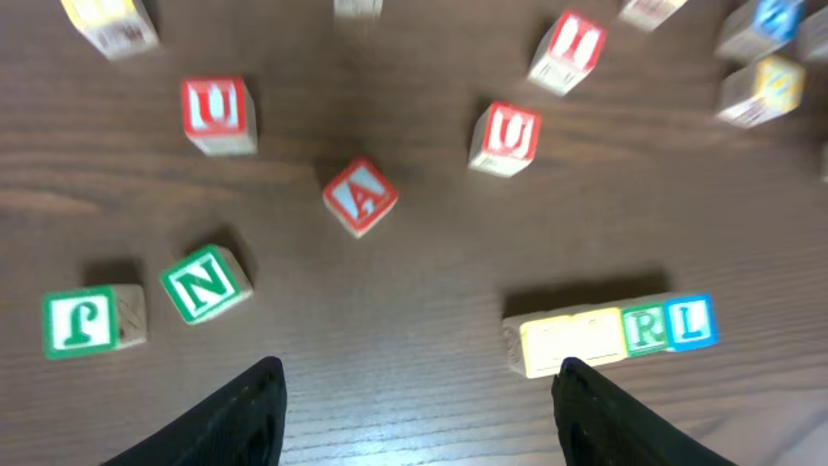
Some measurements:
Horizontally, the green-lettered cube seen at (205,284) is offset from the gripper to the left.
The side offset from the fingertips to the red-faced cube seen at (216,102) works out to 102 mm to the left.
The fingertips would come level with the red-faced cube seen at (216,102) after a forward move of 151 mm.
Horizontally, the yellow-faced cube seen at (597,325) is offset from the gripper to the right.
Along the gripper's pointing direction, the green-lettered cube seen at (205,284) lies ahead of the fingertips by 102 mm.
